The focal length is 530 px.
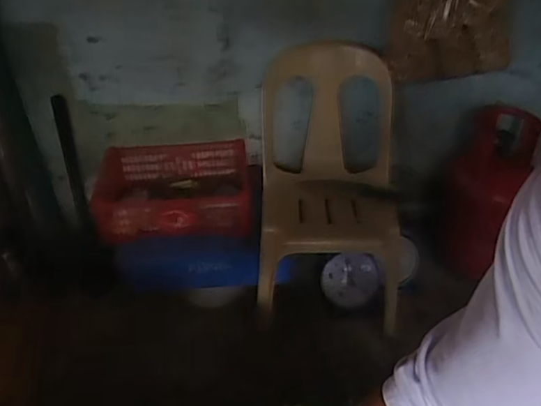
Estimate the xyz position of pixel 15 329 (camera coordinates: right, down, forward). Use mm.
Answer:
(-824, 409, 1710)

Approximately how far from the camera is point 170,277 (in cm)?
155.5

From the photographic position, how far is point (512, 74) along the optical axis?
1422 millimetres

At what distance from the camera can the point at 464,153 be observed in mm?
1489

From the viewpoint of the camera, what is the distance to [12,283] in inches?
66.39

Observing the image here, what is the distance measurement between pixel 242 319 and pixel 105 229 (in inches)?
21.80

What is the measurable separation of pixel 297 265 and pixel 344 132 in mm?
448

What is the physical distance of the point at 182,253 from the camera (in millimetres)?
1474

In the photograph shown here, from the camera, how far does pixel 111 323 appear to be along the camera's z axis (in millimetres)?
1786

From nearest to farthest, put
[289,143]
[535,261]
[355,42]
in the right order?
[535,261] → [355,42] → [289,143]

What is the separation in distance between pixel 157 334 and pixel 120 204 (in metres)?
0.522

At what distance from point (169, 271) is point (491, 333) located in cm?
128.1

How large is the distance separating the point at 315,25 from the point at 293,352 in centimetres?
102.3

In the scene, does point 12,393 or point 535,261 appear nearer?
point 535,261

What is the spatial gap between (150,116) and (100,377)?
0.893m

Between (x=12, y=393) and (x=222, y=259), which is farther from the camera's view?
(x=12, y=393)

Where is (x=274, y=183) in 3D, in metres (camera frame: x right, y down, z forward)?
(0.011, -0.056, 1.497)

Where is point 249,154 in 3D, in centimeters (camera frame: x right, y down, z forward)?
(-6.6, -15.1, 165.4)

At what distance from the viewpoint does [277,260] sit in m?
1.403

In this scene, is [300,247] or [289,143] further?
[289,143]

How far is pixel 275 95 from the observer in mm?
1441

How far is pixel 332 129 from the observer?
1.603 metres

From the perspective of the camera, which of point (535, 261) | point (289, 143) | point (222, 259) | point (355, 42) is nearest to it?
point (535, 261)
